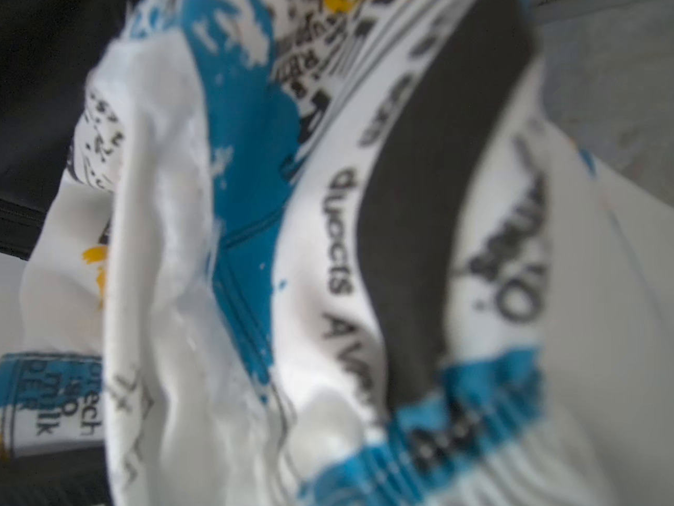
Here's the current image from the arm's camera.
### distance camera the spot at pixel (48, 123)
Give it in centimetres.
35

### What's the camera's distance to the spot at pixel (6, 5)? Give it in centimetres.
30

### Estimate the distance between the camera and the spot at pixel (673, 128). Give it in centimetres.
32

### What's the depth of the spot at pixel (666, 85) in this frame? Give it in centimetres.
33

